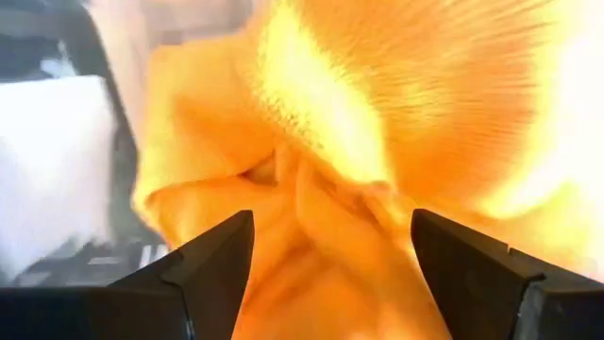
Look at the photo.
**Question:** Quick one: depth of the point at x=40, y=73? Answer in centimeters.
**Answer:** 19.1 centimeters.

**Question:** Estimate depth: the point at x=243, y=254. Answer in centimeters.
**Answer:** 9.2 centimeters.

**Question:** Let me know whether the point at x=295, y=113 is farther from the camera than 7.6 centimeters. Yes or no?
**Answer:** Yes.

**Question:** The point at x=279, y=85 or the point at x=42, y=128: which one is farther away from the camera?
**Answer:** The point at x=42, y=128.

**Question:** Estimate how far from the lens the point at x=150, y=30 is. Answer in centimeters.
**Answer:** 17.4 centimeters.

**Question:** The point at x=94, y=92 — depth? Answer in centimeters.
**Answer:** 19.1 centimeters.

